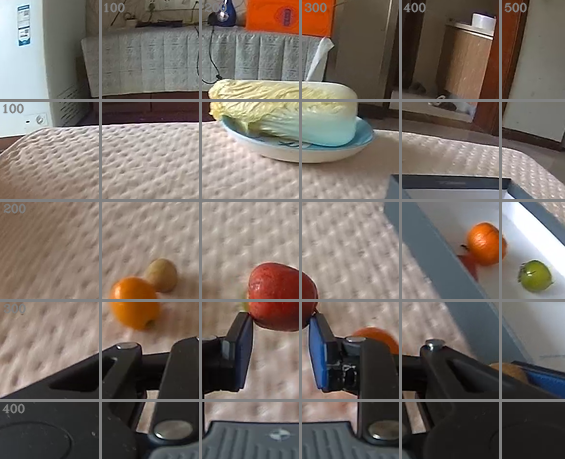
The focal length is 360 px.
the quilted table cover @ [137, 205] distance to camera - 32.9 centimeters
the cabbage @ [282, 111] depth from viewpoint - 43.1 centimeters
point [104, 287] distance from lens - 23.8 centimeters
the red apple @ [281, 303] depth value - 14.5 centimeters
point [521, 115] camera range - 229.4 centimeters
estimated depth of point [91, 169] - 37.9 centimeters
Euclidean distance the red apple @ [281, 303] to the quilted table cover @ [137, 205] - 23.6 centimeters
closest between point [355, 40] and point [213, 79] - Point [213, 79]
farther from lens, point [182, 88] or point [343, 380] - Point [182, 88]
